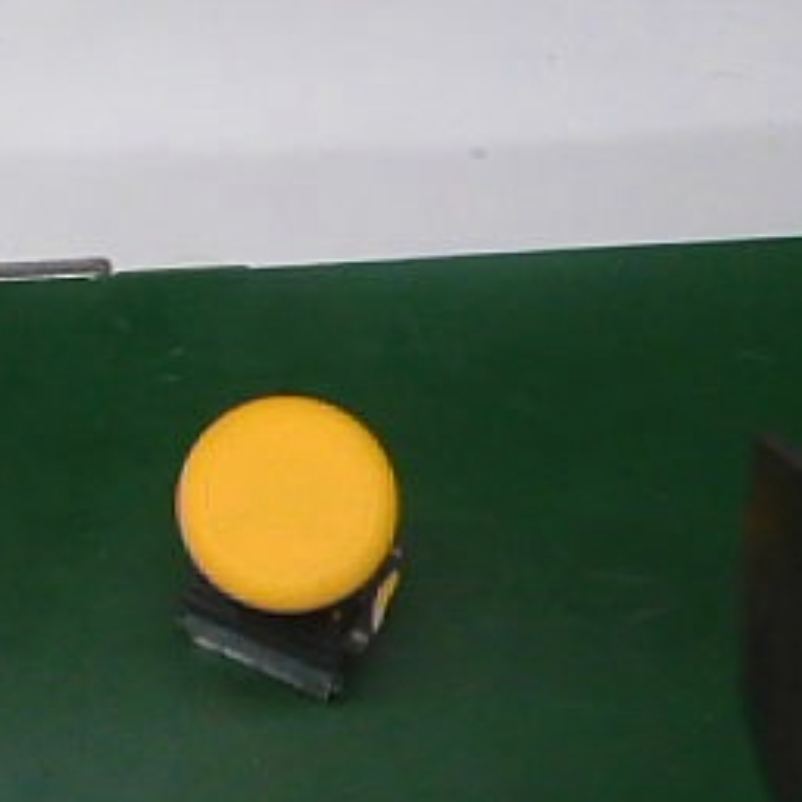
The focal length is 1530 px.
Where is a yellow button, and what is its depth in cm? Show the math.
Pixel: (285, 485)
Endpoints: (179, 505), (397, 505)
Span in pixels = 397 − 179 = 218 px
Actual span ≈ 4.1 cm
Depth = focal length × actual span ÷ span in pixels = 1530 × 4.1 ÷ 218 = 28.8 cm
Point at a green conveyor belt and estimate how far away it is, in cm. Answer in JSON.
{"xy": [42, 781], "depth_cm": 31.0}
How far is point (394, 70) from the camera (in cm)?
47.5
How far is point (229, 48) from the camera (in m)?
0.480
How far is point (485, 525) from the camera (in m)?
0.335
